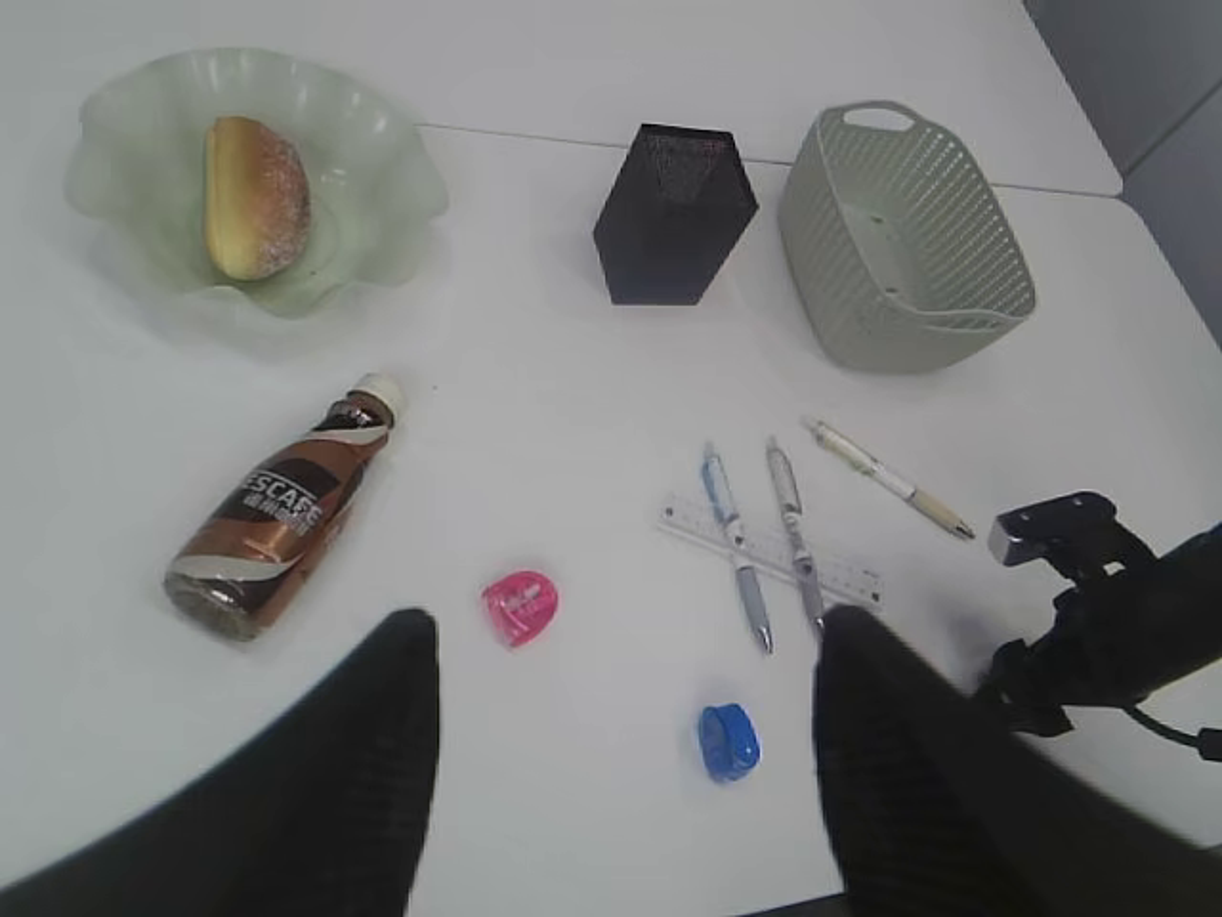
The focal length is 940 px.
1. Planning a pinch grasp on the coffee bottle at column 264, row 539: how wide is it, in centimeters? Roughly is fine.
Something like 5 centimeters.
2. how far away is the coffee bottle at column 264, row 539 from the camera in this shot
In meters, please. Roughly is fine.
The coffee bottle at column 264, row 539 sits about 0.46 meters away.
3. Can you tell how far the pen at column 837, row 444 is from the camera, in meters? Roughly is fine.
It's about 0.68 meters away.
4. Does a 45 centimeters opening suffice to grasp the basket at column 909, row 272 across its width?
yes
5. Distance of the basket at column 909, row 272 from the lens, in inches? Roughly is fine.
About 32 inches.
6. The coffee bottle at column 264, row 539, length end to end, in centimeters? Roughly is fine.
I'd say 16 centimeters.
